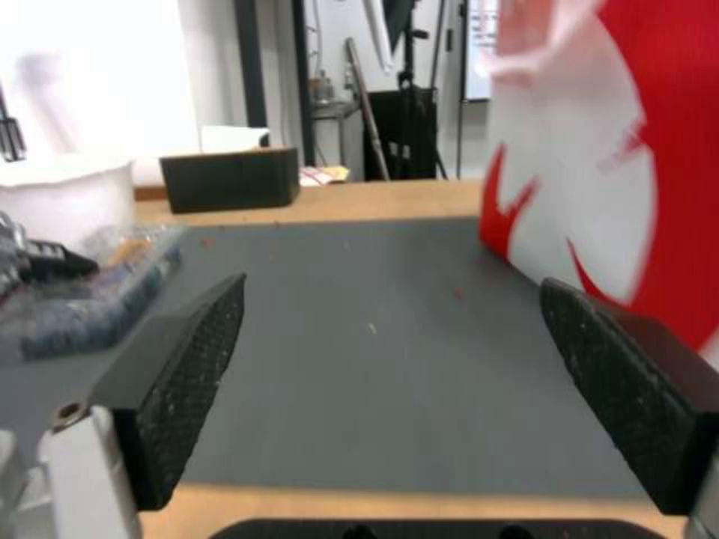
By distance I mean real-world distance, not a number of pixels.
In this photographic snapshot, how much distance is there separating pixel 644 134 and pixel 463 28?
7.564ft

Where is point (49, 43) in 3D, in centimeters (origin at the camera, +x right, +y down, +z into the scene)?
(-66.9, -37.0, 77.3)

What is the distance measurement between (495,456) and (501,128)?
0.246m

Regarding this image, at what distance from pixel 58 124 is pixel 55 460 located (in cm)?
102.8

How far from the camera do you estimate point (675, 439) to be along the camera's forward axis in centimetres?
7.1

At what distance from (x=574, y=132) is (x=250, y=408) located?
0.263m

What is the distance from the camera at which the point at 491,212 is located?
395 mm

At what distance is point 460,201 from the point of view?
0.621 meters

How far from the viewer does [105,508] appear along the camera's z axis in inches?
2.34

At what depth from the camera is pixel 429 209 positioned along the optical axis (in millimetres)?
591

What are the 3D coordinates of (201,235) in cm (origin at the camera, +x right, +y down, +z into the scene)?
(-24.7, -4.4, 55.8)

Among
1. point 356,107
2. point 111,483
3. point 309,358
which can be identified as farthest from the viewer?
point 356,107

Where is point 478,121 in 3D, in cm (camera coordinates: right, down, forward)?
(81.6, -79.6, 254.1)

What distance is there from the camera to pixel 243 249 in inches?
19.34

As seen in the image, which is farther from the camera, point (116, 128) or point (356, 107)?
point (356, 107)

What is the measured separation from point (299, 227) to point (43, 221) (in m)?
0.316

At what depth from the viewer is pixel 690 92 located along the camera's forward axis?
0.602 ft

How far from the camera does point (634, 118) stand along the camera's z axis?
210mm

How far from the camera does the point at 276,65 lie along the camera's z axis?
3.539 feet

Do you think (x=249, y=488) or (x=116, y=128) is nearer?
(x=249, y=488)

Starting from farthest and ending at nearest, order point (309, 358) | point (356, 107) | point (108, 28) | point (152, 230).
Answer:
point (356, 107), point (108, 28), point (152, 230), point (309, 358)

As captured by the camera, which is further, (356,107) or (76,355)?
(356,107)

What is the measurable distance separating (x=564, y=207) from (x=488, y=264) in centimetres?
13.2
